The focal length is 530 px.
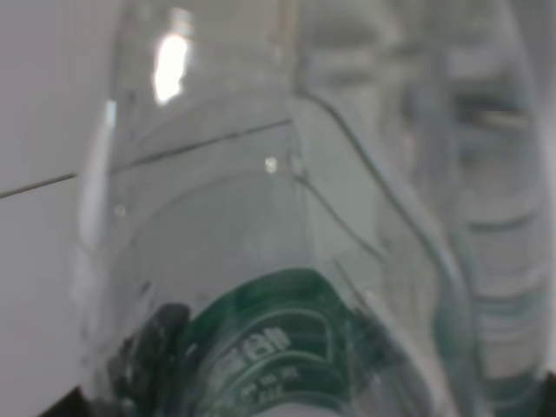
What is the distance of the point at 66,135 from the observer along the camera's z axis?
364mm

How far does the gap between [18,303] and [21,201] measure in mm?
66

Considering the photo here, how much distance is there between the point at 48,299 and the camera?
35.4cm

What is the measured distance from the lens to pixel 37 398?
1.135 feet

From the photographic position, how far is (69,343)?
1.169 ft

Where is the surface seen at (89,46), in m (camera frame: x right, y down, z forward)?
(-0.128, -0.108, 0.365)

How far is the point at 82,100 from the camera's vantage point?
366 mm

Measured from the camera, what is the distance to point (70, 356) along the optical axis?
356mm

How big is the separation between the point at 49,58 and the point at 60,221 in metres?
0.110

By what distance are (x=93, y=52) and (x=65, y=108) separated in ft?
0.140

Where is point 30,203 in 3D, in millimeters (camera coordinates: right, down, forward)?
(-163, -1, 354)

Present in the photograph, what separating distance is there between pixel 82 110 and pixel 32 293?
0.415ft

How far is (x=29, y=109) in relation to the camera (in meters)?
0.356

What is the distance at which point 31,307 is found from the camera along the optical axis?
0.349 m

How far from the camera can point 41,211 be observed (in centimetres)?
35.6

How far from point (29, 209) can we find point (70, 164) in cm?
4.0

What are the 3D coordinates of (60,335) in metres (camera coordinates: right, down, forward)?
(-0.144, 0.087, 0.355)

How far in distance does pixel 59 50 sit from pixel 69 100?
3.3cm
